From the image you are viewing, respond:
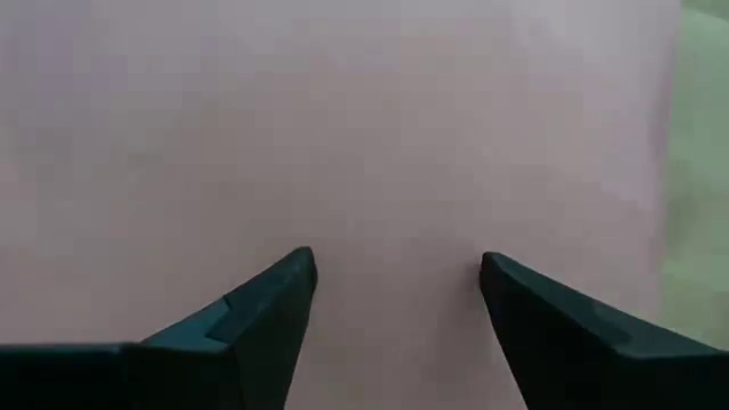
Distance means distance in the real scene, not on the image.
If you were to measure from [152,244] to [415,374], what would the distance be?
83 millimetres

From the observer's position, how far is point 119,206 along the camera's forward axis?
10.3 centimetres

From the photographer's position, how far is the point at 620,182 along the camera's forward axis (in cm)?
11.3

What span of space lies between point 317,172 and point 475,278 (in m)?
0.056

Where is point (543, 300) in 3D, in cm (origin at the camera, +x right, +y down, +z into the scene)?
(3.6, 1.9, 7.5)

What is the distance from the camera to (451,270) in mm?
109

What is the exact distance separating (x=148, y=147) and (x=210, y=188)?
21 millimetres

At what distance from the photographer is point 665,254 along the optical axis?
0.113 m

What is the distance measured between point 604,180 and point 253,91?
109mm

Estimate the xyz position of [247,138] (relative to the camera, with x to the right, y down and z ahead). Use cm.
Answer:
(-3.4, -2.0, 10.7)

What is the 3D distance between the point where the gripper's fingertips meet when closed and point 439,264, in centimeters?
1.1

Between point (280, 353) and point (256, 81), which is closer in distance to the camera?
point (280, 353)

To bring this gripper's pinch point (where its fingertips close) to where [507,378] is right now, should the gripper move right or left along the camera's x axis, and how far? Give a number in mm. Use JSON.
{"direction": "right", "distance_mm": 31}

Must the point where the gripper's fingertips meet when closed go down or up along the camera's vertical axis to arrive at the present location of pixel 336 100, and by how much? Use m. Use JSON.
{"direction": "up", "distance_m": 0.050}

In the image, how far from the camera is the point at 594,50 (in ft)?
0.380

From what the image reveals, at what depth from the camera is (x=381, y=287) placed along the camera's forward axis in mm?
107

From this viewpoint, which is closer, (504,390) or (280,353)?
(280,353)

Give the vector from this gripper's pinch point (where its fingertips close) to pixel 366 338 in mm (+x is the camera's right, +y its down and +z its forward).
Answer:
(-11, 19, -4)

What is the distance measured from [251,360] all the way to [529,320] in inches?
2.28

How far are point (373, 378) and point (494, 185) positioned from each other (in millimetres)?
67

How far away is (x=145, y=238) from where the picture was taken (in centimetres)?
10.3

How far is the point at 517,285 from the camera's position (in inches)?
3.34

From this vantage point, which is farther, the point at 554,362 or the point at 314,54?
the point at 314,54

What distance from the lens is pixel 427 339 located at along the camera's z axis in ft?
0.350

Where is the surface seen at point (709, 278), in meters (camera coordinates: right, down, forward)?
(0.105, 0.022, 0.112)
